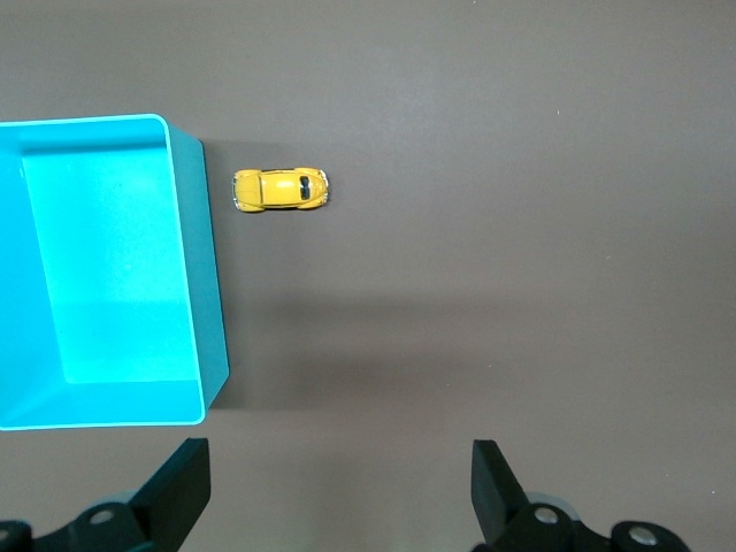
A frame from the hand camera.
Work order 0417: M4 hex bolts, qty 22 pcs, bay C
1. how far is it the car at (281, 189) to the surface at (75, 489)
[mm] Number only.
517
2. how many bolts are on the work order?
22 pcs
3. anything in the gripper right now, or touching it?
No, the gripper is open with nothing between its fingers.
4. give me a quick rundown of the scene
A yellow toy car sits on a plain grey-brown surface, just right of an empty bright blue bin that runs off the left edge. Two black gripper fingers poke in from the bottom, spread apart.
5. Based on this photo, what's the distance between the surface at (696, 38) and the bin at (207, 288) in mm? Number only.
602
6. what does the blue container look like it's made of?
It looks like it's made of plastic.
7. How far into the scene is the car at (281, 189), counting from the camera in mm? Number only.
502
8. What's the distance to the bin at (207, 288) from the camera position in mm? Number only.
500
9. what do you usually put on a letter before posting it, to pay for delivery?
A postage stamp
